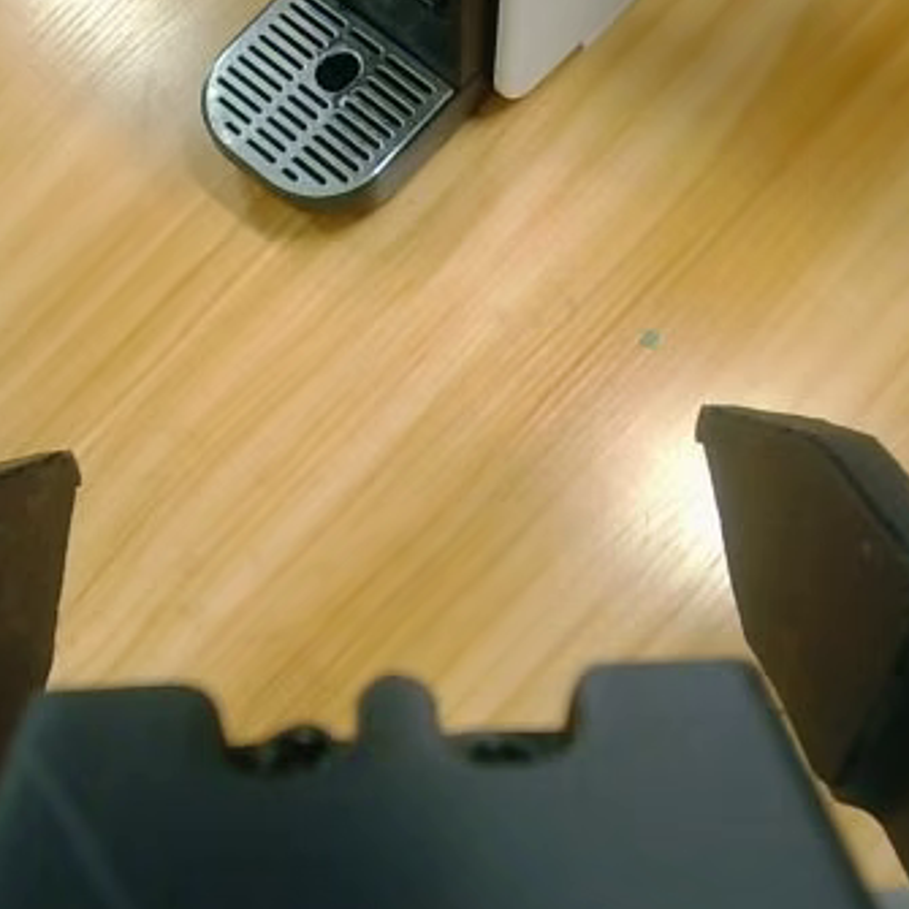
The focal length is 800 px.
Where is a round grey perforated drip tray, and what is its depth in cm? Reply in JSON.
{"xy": [316, 104], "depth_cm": 31.0}
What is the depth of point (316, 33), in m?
0.315
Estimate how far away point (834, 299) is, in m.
0.308
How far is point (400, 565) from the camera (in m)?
0.301
